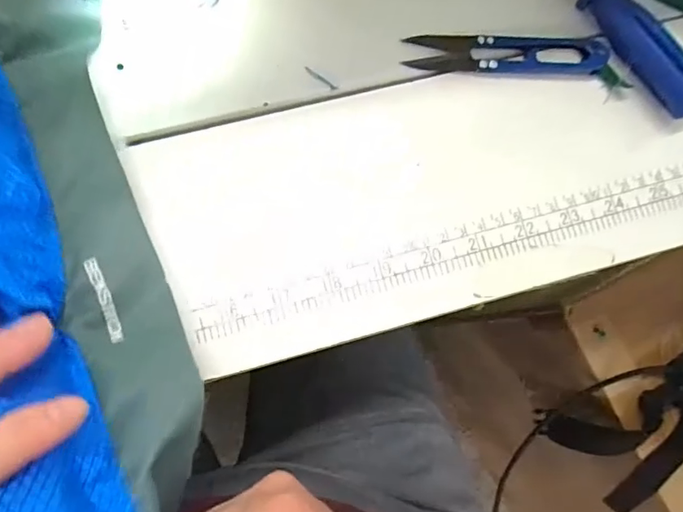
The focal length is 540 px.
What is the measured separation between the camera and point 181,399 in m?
0.195

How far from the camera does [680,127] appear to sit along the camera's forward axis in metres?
0.299

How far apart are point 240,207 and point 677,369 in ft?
1.532

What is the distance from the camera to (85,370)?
0.210m

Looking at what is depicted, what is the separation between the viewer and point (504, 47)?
0.289 metres

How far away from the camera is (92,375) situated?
209 millimetres

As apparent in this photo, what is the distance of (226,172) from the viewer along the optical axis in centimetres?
27.0

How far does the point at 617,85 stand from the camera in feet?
0.967

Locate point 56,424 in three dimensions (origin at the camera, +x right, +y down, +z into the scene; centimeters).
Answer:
(-9.1, 5.4, 17.0)

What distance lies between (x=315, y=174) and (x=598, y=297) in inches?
14.52

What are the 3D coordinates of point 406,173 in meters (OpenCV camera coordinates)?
(0.033, -0.042, 0.278)

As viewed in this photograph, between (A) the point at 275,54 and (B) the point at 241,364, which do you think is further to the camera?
(A) the point at 275,54

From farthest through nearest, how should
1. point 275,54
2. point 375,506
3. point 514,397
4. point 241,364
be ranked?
point 514,397 > point 375,506 > point 275,54 > point 241,364

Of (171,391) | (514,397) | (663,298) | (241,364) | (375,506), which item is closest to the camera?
(171,391)

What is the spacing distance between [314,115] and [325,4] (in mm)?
63

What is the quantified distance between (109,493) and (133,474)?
1.0cm

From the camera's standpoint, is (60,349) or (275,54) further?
(275,54)

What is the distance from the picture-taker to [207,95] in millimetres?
274

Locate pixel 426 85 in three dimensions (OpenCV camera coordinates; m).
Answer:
(0.044, -0.089, 0.286)

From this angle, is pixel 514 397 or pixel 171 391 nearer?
pixel 171 391

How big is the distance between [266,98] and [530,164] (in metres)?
0.141

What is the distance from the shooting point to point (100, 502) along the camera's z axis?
17.5cm

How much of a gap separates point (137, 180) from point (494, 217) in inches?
7.02
